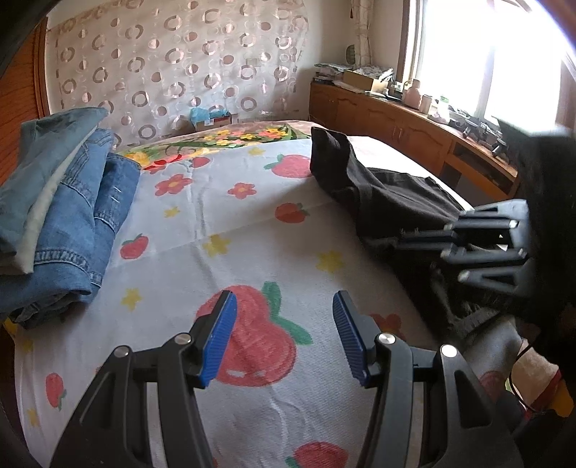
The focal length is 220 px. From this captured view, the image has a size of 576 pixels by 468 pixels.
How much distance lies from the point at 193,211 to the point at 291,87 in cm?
203.2

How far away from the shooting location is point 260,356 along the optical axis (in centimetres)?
12.8

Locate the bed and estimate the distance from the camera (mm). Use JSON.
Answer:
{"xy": [230, 223], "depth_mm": 214}

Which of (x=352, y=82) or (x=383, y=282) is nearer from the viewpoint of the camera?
(x=383, y=282)

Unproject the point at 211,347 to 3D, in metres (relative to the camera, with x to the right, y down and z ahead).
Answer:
(-0.029, 0.042, 0.076)

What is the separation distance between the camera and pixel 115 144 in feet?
4.41

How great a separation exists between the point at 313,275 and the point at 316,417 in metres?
0.11

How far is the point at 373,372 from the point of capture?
6.2 cm

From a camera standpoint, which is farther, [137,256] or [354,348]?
[137,256]

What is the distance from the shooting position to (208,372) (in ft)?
0.23

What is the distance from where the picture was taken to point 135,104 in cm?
122.7

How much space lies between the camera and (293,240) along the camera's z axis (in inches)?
7.97

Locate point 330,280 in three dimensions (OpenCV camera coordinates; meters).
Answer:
(0.036, 0.033, 0.173)

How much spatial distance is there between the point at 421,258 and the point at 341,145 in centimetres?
14.5

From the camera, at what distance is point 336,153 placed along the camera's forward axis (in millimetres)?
221

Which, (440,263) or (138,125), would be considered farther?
(138,125)

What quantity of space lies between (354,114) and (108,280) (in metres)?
1.83

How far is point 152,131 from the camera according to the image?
1462mm
